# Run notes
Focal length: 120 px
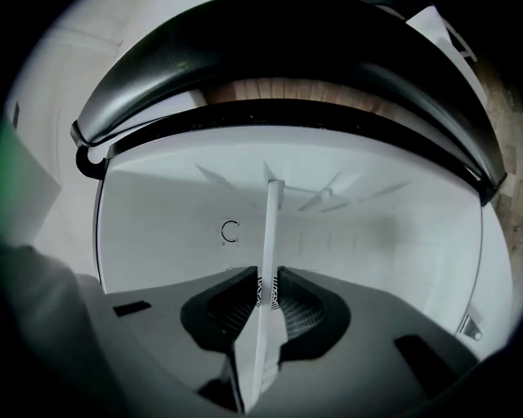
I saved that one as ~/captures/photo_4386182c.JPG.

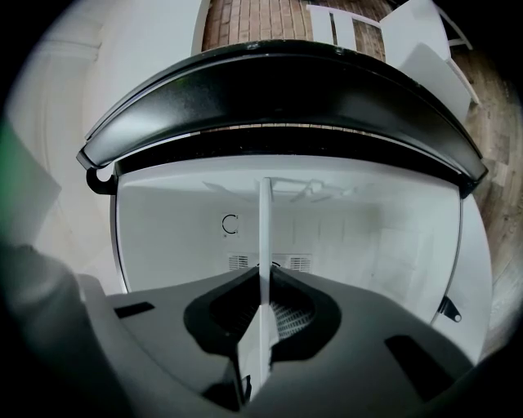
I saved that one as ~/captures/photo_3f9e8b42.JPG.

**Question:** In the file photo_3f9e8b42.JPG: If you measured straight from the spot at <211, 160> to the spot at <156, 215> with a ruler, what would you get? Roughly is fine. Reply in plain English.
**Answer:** About 11 inches apart.

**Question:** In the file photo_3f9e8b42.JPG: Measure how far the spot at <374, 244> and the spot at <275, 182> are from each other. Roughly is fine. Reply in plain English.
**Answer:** Around 12 inches, point to point.

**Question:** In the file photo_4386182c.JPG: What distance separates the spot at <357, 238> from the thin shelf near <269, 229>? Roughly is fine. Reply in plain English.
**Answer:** Around 9 inches.

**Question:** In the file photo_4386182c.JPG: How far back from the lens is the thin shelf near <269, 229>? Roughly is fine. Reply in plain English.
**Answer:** The thin shelf near <269, 229> sits about 4 inches away.

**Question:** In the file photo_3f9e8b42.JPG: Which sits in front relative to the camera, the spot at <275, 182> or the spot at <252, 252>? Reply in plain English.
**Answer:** The spot at <275, 182> is nearer.

